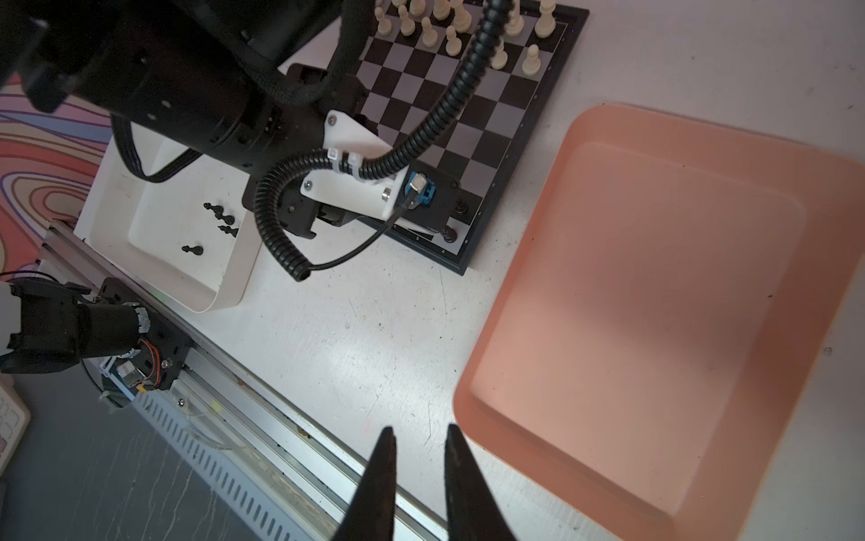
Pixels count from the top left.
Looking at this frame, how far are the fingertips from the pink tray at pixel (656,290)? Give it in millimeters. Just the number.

247

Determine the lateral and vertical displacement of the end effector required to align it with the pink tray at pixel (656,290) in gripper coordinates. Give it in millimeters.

right: 195, down: 36

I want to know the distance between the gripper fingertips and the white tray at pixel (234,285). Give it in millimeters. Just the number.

346

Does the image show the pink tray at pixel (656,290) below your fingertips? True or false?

false

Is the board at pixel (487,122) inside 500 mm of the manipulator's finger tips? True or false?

true

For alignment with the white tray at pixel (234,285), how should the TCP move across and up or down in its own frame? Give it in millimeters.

left: 214, down: 91

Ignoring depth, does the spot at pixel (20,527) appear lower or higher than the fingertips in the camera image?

lower

